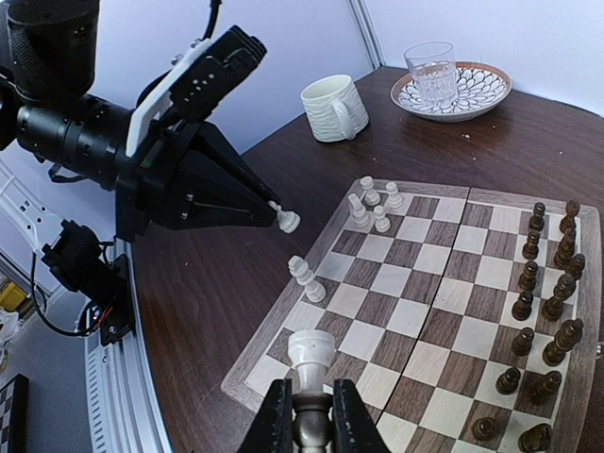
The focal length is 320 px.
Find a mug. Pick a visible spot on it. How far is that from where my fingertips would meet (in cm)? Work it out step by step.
Where the fingertips would meet: pixel (311, 395), depth ≈ 9.2 cm
Mug: pixel (336, 113), depth ≈ 48.2 cm
Ahead = object depth - fingertip depth = 48.2 - 9.2 = 39.0 cm
Right of the fingertips ≈ 4.5 cm
Down from the fingertips ≈ -22.8 cm
Total distance = sqrt(ahead^2 + right^2 + down^2) = sqrt(39.0^2 + 4.5^2 + (-22.8)^2) = 45.4 cm
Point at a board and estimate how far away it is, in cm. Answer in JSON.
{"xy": [416, 307], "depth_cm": 24.7}
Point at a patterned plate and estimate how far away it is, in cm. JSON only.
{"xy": [483, 85], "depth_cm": 46.2}
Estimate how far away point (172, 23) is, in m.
0.498
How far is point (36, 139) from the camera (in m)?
0.158
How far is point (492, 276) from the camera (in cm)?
23.5
